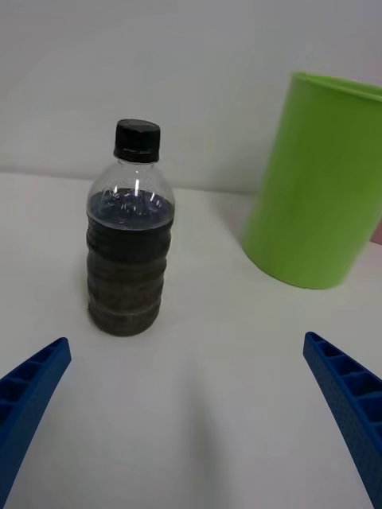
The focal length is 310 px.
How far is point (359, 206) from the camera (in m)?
0.335
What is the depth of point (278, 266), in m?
0.405
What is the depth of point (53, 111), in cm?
48.0
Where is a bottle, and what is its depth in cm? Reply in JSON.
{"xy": [126, 238], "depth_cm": 23.0}
